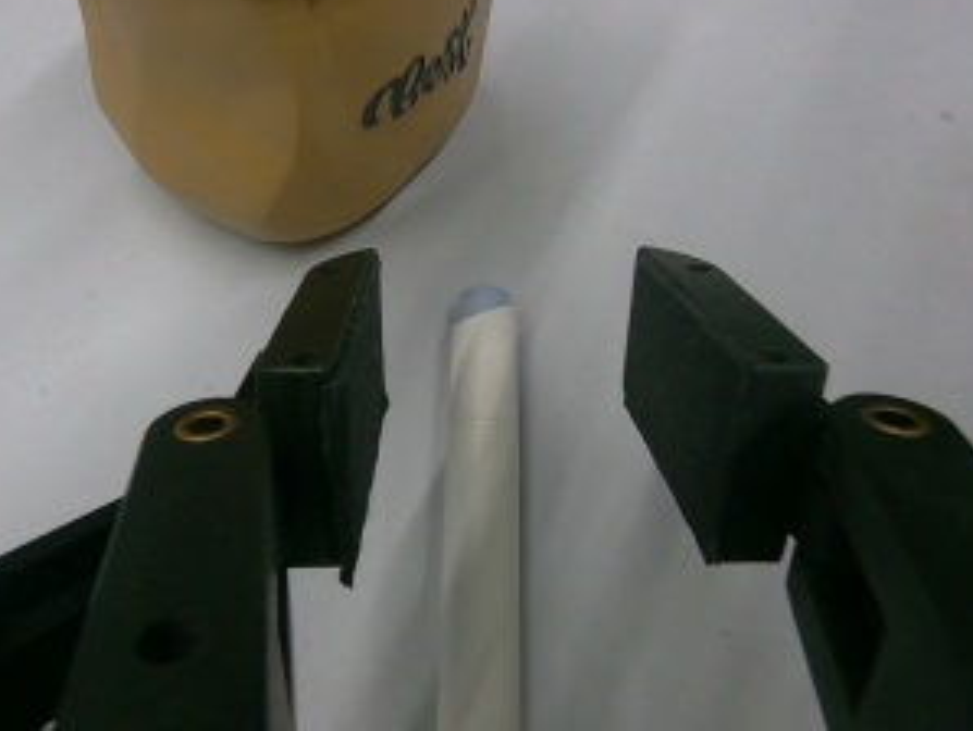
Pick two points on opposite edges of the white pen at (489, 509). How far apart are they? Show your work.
Real span: about 1.2 cm
Endpoints: (445, 509), (517, 509)
Span in the image = 517 - 445 = 72 px
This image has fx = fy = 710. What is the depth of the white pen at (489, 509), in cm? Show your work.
Distance = focal length * real span / span in the image = 710 * 1.2 / 72 = 11.8 cm
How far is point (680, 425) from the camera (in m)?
0.091
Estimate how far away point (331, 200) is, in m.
0.137
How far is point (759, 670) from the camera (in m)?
0.117
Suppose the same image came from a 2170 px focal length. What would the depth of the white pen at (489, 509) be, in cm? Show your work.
Distance = focal length * real span / span in the image = 2170 * 1.2 / 72 = 36.2 cm
